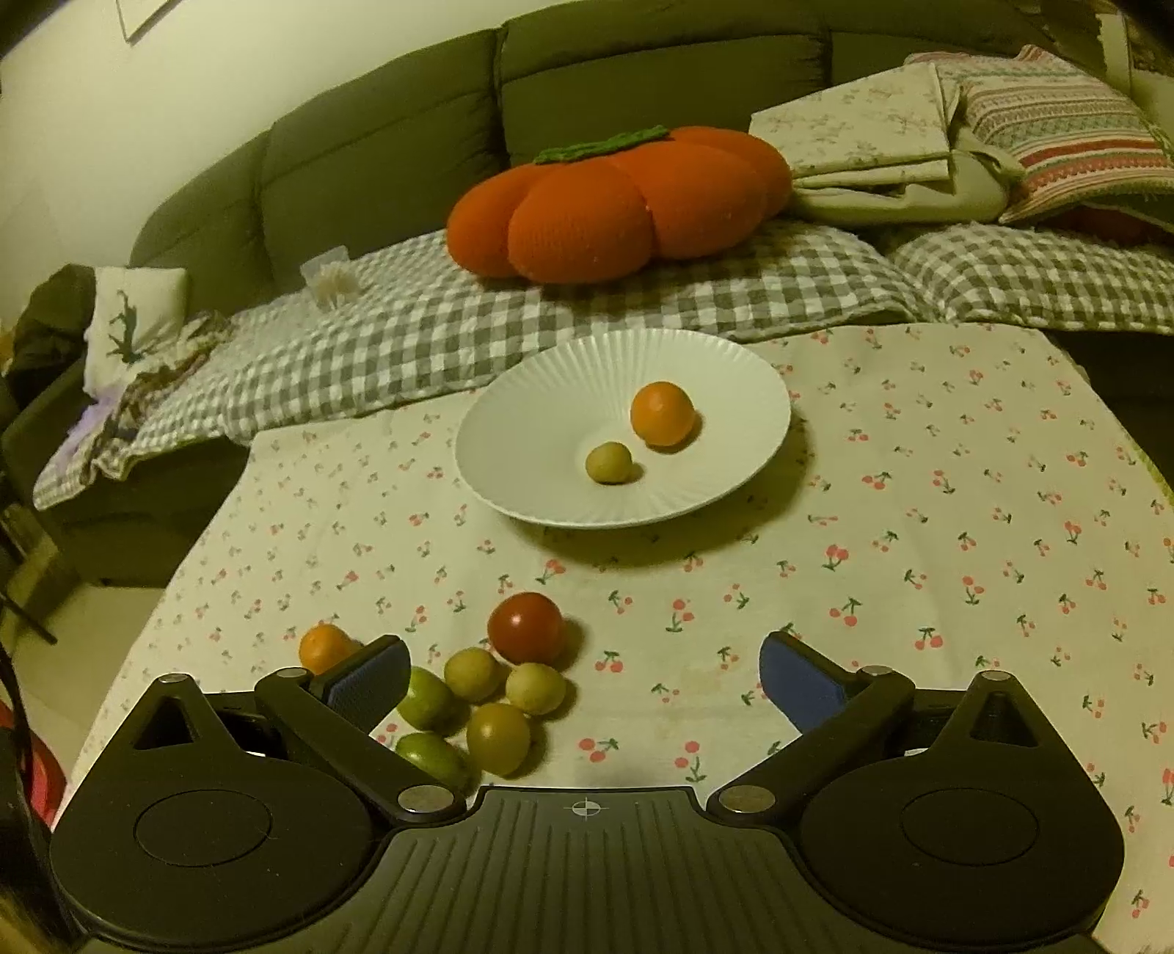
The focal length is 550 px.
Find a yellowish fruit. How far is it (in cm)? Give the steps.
Position in the image: (608, 462)
Opposite edges: (585, 463), (632, 463)
Span in pixels = 632 - 585 = 47 px
Actual span ≈ 2.9 cm
Depth = focal length · actual span / span in pixels = 550 · 2.9 / 47 = 33.9 cm
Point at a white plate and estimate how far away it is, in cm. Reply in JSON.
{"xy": [528, 411], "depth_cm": 39.1}
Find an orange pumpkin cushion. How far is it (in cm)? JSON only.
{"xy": [624, 205], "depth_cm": 40.8}
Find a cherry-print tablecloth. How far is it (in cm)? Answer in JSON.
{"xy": [954, 550], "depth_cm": 24.5}
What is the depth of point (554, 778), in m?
0.219
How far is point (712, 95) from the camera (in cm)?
70.3
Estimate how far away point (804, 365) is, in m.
0.391
